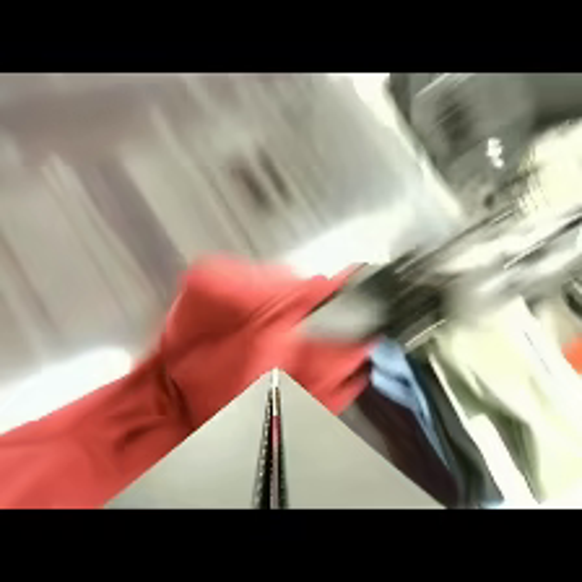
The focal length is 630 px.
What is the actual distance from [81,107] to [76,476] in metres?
0.44

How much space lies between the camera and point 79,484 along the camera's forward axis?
1.842 ft

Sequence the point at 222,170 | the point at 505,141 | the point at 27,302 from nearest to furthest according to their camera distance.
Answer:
the point at 27,302 < the point at 222,170 < the point at 505,141

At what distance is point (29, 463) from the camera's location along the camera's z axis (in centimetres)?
54.5

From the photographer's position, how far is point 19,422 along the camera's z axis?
0.56m

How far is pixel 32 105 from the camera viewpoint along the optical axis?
71.4 centimetres

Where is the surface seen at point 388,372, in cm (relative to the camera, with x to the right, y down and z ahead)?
(15.9, 9.7, 84.5)

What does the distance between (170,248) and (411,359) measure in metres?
0.37

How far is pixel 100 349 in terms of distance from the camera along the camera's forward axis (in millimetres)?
637

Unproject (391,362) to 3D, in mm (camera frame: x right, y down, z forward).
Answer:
(163, 83, 847)

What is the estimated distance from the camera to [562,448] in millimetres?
817

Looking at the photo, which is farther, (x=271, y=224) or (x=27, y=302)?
(x=271, y=224)

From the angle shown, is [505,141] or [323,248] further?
[505,141]

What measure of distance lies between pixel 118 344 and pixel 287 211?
0.35 m

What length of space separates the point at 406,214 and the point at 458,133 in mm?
1030

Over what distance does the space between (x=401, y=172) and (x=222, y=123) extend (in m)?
0.38

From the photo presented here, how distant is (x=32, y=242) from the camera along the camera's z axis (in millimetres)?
642

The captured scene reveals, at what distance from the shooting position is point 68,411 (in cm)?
58.7

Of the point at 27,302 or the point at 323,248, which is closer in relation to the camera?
the point at 27,302

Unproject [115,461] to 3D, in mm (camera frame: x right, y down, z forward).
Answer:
(-147, 152, 591)

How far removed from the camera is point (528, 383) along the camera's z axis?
848 mm

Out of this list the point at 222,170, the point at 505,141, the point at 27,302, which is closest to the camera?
the point at 27,302

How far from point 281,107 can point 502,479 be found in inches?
25.09
